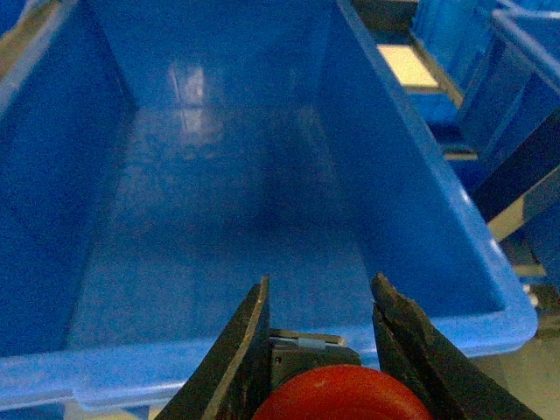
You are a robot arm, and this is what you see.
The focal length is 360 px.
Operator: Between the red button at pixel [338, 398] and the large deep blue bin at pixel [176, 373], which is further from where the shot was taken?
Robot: large deep blue bin
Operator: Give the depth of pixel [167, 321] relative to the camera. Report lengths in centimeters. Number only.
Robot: 35
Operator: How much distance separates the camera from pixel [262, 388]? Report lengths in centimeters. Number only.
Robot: 8
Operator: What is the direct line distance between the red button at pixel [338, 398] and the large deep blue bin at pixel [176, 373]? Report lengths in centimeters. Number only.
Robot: 12
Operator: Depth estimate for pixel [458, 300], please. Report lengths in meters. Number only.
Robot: 0.24
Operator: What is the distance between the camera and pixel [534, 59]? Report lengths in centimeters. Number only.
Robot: 42
